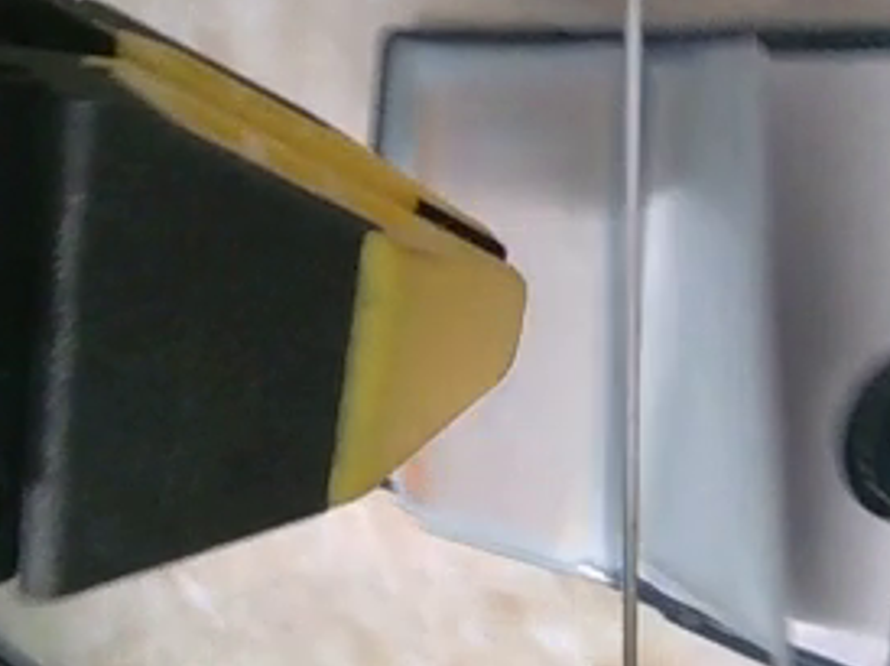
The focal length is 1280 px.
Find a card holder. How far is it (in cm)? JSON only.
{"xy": [833, 186], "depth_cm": 19.7}
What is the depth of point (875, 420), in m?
0.151
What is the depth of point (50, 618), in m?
0.445
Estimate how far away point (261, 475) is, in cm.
15.0
